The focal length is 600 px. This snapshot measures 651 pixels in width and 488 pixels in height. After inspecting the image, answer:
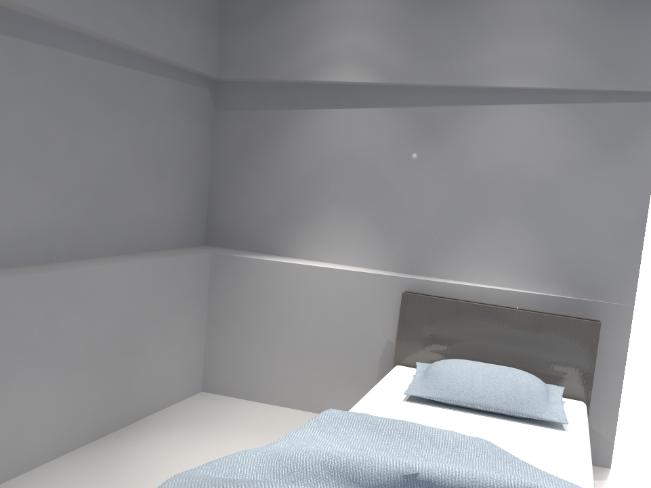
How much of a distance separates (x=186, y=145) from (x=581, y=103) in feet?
7.55

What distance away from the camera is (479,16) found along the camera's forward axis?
3274mm

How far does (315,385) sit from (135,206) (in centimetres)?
149

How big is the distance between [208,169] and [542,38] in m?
2.19

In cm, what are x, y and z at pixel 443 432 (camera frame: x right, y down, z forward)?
(45, 71, 226)

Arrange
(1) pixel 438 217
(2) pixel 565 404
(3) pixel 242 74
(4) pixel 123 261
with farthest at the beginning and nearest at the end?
(3) pixel 242 74 → (1) pixel 438 217 → (4) pixel 123 261 → (2) pixel 565 404

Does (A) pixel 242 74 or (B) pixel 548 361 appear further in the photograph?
(A) pixel 242 74

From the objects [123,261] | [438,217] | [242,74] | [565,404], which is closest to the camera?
[565,404]

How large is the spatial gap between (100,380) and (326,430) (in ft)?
4.47

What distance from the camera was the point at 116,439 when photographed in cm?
308

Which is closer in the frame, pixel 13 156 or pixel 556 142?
pixel 13 156

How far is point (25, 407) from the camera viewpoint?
264 cm

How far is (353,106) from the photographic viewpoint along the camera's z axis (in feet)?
11.9

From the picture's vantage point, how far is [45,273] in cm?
265

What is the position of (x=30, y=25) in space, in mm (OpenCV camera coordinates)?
(-1278, -947, 2616)

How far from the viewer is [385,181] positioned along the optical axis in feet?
11.8

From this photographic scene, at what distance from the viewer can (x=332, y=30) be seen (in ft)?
11.7

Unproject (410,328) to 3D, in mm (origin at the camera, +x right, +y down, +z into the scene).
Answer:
(475, 475, 3360)

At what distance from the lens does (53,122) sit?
110 inches

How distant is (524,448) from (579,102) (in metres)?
1.84

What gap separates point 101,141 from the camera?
3.09m

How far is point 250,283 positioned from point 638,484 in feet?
7.82

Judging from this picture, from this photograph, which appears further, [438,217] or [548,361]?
[438,217]
